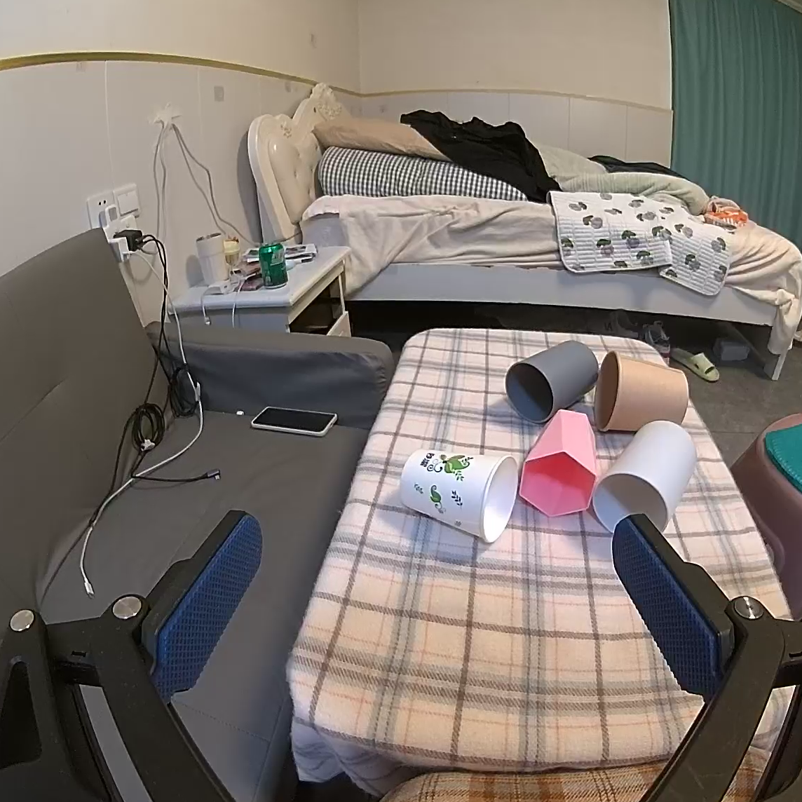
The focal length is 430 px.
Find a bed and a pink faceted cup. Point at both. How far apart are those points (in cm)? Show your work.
Bed: at (522, 243), depth ~ 136.3 cm
Pink faceted cup: at (557, 472), depth ~ 34.1 cm
Gap in the image plane ~ 59.8 cm
Depth gap = 136.3 - 34.1 = 102.2 cm
Distance = sqrt(gap in the image plane**2 + depth gap**2) = sqrt(59.8**2 + 102.2**2) = 118.4 cm
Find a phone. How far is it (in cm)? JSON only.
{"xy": [294, 420], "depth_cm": 80.5}
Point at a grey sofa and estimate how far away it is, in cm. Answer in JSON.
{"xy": [66, 440], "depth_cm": 53.8}
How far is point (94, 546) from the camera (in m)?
0.52
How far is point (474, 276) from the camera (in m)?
1.42
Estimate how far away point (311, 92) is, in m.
1.61
